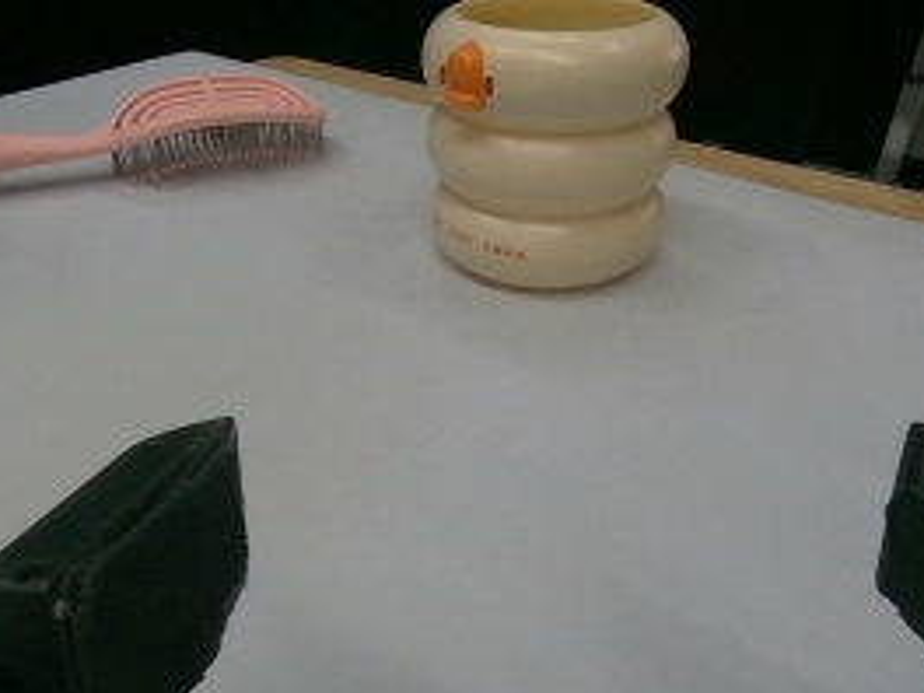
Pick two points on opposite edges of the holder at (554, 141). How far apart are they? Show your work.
True size ≈ 9.5 cm
Edge pixels: (428, 145), (673, 145)
Size in pixels = 673 − 428 = 245 px
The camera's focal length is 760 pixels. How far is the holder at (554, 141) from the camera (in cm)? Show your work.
Depth = focal length × true size / size in pixels = 760 × 9.5 / 245 = 29.5 cm
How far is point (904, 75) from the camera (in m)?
1.42
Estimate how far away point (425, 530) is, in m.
0.21
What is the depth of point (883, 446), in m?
0.24
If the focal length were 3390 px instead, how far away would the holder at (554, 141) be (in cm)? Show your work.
Depth = focal length × true size / size in pixels = 3390 × 9.5 / 245 = 131.4 cm
